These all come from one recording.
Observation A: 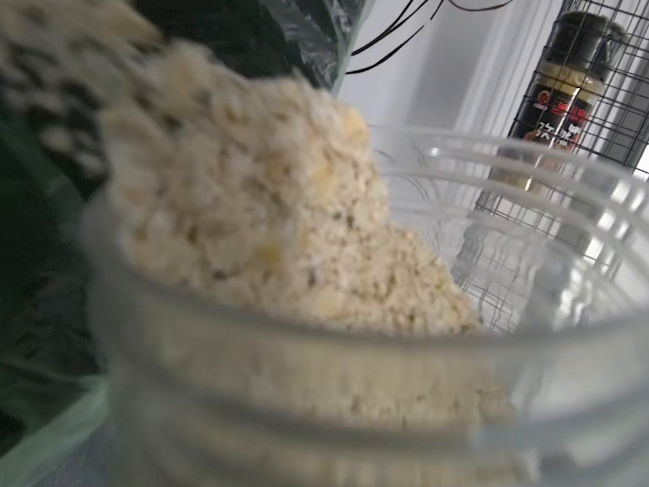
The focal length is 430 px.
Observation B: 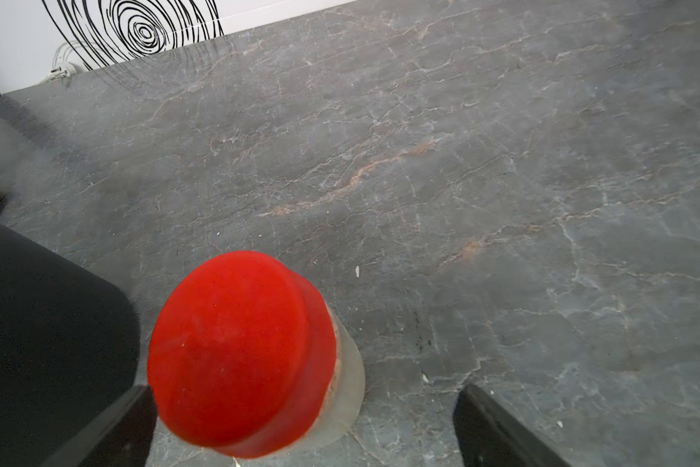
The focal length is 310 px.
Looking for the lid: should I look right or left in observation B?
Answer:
left
